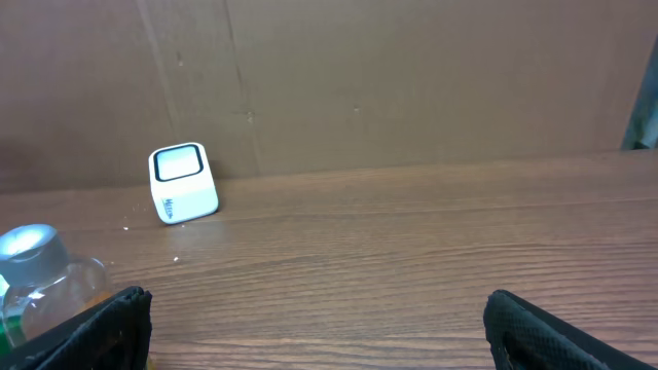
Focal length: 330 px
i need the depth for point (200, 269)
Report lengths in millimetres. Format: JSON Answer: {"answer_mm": 405}
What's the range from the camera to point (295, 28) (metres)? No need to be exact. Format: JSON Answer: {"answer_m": 0.53}
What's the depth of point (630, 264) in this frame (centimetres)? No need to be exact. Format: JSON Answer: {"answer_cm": 34}
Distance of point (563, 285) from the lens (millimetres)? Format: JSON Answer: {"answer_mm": 325}
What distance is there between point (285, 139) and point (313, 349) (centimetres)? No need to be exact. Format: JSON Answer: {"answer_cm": 40}
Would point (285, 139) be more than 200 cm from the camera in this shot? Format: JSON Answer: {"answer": false}
